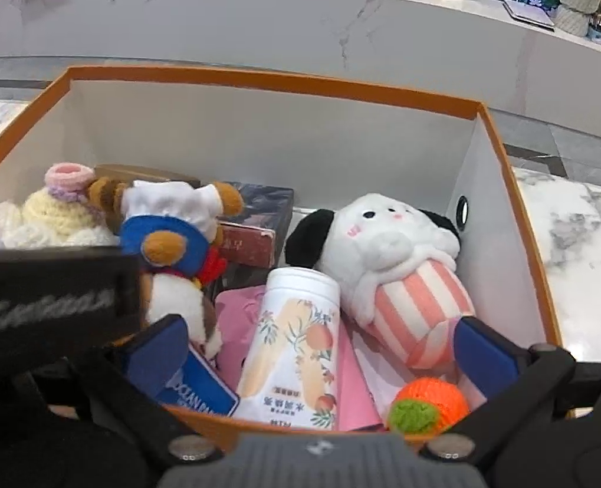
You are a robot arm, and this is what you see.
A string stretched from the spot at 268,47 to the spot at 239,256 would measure 120.7cm.
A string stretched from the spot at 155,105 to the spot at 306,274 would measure 16.0cm.
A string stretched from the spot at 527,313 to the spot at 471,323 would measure 7.0cm.
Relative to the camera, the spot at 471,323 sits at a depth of 12.1cm.
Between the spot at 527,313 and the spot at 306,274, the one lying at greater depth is the spot at 306,274.
